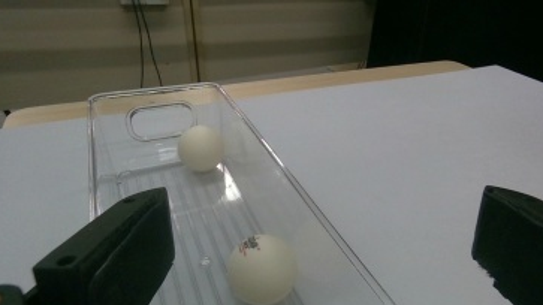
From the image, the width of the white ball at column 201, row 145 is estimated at 0.037m.
